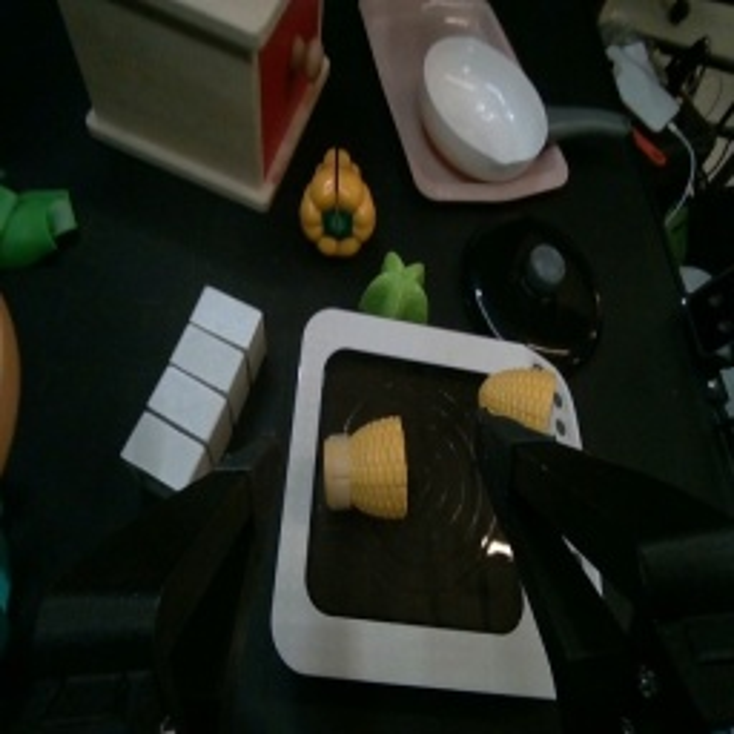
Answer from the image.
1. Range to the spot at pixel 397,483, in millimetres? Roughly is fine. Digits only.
226
